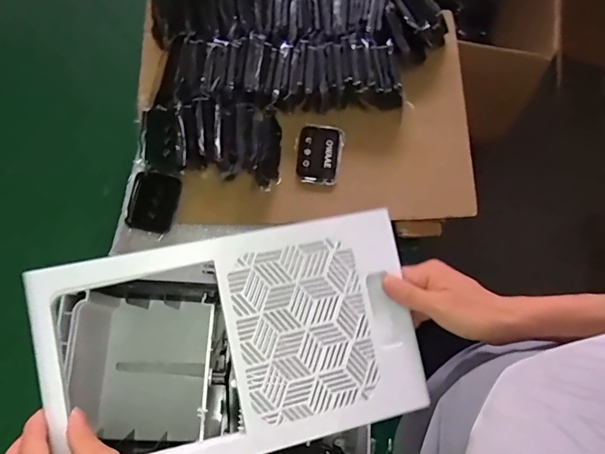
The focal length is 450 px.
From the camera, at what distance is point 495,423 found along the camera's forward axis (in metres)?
0.310

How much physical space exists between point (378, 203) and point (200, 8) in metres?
0.387

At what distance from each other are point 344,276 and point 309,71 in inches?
13.84

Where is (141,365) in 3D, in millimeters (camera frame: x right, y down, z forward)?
(-220, 188, 601)

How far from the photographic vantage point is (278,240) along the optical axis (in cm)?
43.3

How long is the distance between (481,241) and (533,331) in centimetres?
50.3

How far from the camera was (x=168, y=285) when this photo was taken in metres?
0.497

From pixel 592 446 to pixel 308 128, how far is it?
0.544 metres

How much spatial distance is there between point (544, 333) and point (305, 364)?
0.219 m

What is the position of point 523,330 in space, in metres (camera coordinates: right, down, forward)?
(0.201, 0.095, 0.417)

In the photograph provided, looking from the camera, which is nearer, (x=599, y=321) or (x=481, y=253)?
(x=599, y=321)

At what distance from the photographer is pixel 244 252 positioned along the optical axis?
42.2cm

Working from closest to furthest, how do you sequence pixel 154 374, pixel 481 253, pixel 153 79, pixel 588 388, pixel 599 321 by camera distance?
pixel 588 388
pixel 599 321
pixel 154 374
pixel 153 79
pixel 481 253

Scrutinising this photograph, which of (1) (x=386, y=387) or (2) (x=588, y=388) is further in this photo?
(1) (x=386, y=387)

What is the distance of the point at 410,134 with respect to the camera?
713mm

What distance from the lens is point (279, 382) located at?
1.360 feet

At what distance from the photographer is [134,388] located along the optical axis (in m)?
0.593

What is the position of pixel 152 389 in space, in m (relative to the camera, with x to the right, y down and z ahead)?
(-0.203, 0.219, 0.595)

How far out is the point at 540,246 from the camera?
0.889 metres

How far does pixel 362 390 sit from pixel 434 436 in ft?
0.247

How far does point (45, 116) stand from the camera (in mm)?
765

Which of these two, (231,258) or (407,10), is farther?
(407,10)

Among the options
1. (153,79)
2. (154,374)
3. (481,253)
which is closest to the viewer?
(154,374)
